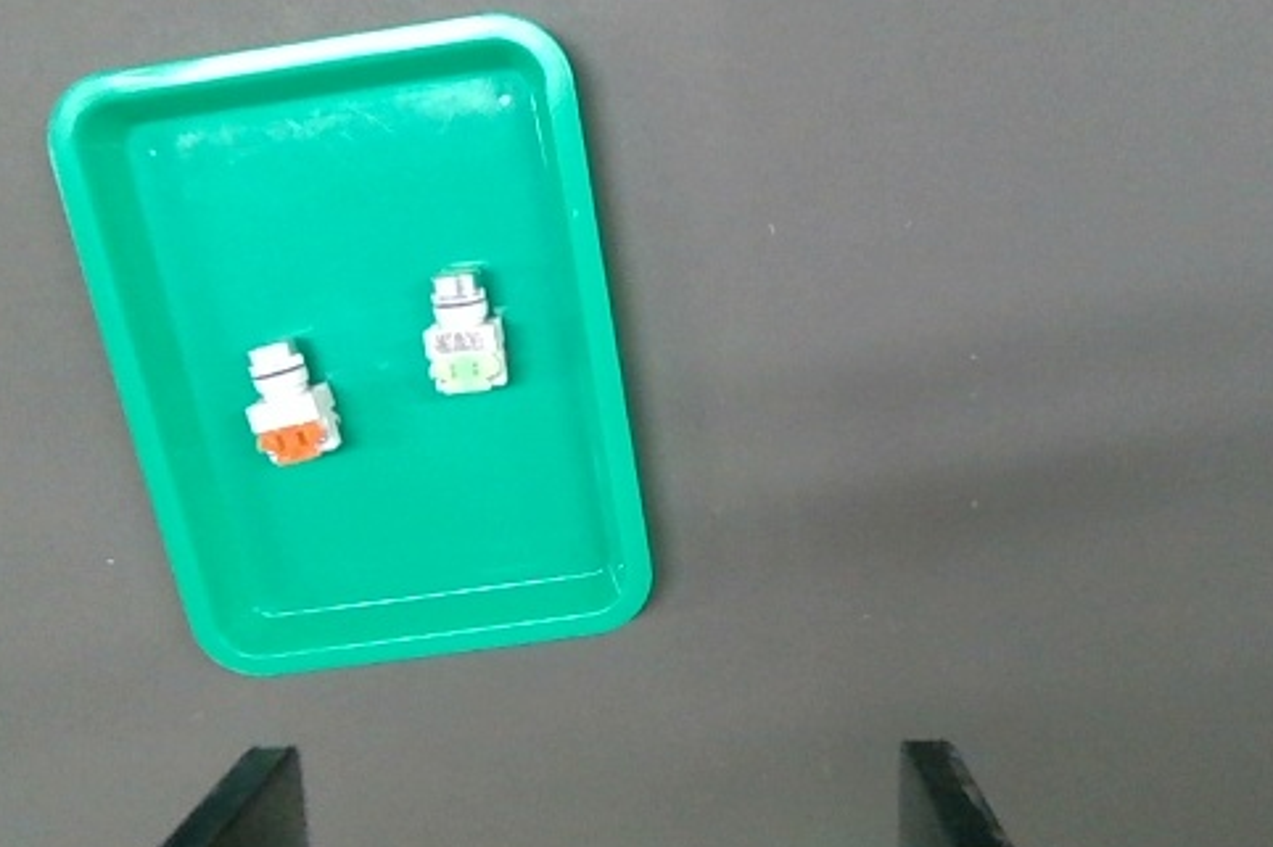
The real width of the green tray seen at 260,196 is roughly 26.3 cm.
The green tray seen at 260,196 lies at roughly 53.9 cm from the camera.
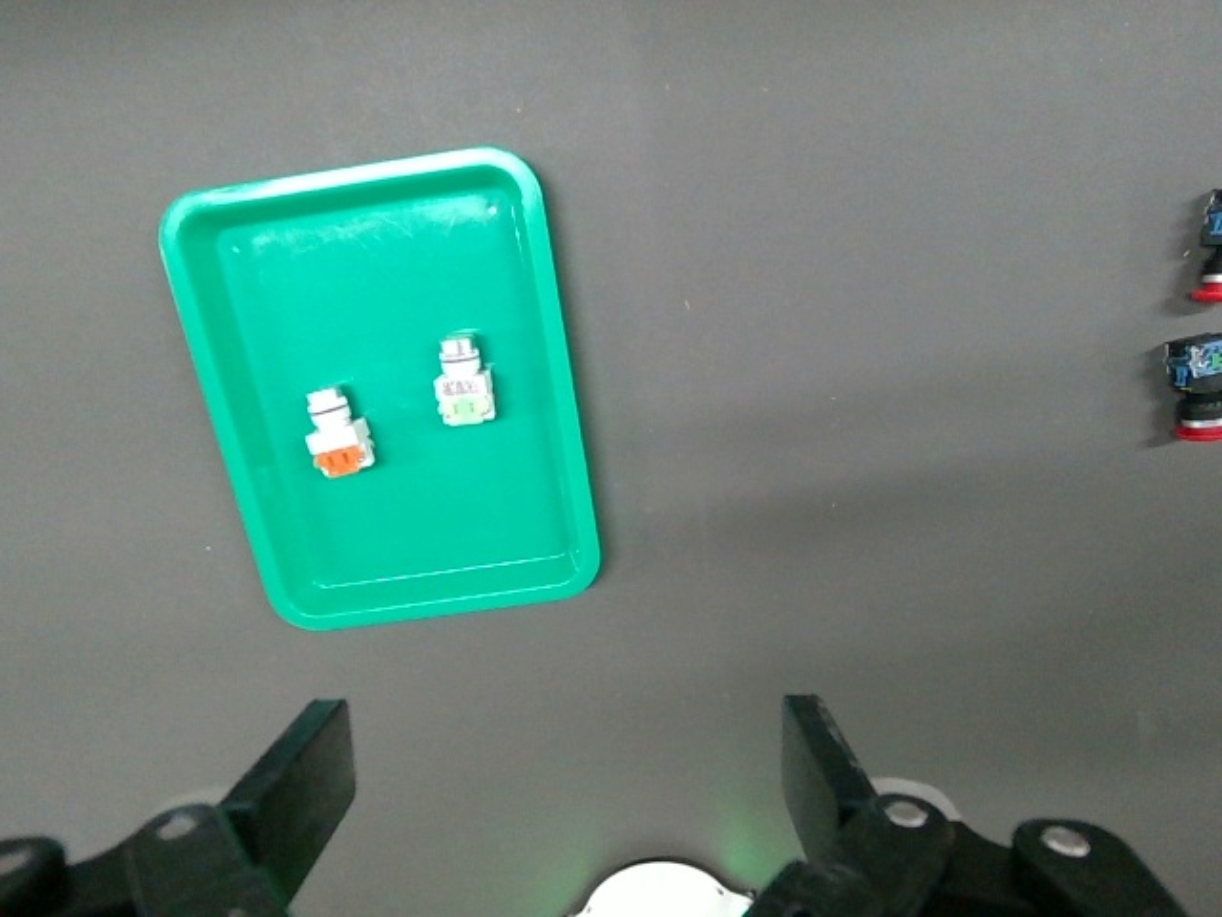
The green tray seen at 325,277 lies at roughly 53.4 cm from the camera.
